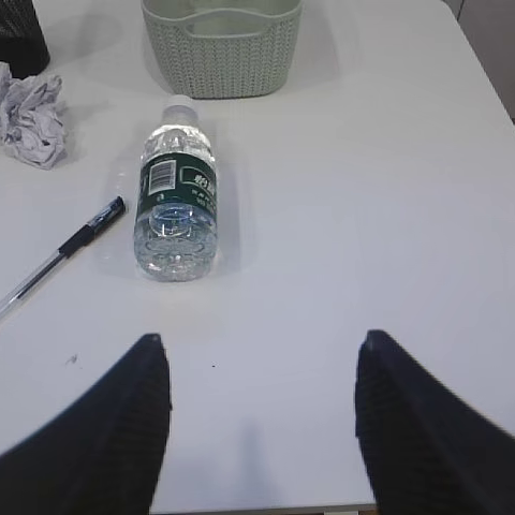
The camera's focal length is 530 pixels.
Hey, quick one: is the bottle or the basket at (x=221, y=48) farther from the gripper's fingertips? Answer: The basket.
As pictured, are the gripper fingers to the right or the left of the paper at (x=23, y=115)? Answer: Right.
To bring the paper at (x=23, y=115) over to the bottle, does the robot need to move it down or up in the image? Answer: Down.
